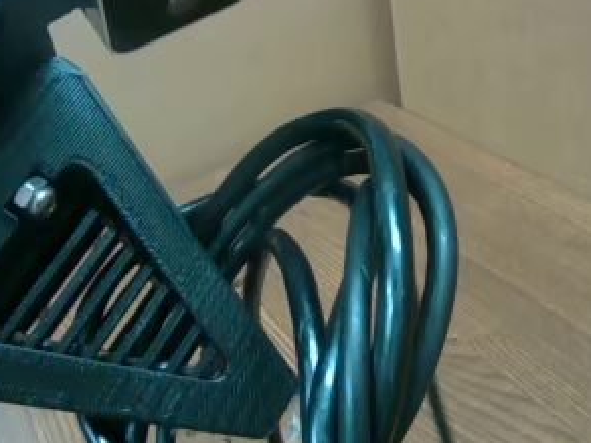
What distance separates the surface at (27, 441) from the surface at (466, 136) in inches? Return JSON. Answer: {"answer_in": 25.7}
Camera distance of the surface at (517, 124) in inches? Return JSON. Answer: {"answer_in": 31.4}
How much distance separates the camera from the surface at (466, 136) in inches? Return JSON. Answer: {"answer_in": 35.7}
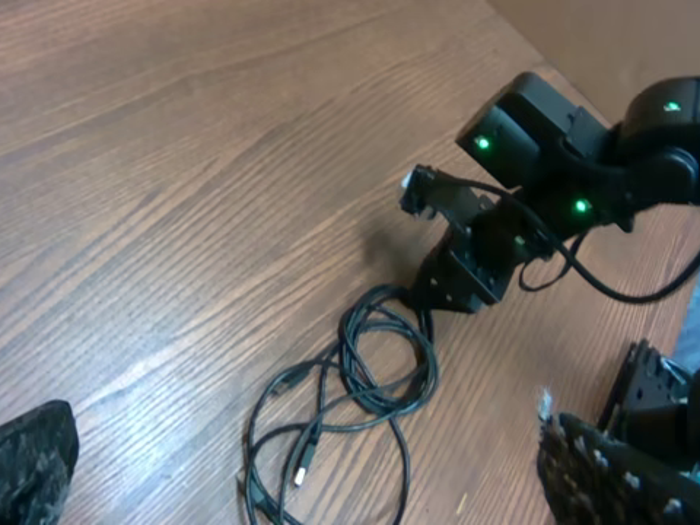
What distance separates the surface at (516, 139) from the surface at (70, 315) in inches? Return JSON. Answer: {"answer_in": 14.1}
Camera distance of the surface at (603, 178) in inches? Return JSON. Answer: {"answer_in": 12.9}
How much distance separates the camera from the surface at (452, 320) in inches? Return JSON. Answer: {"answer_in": 20.5}
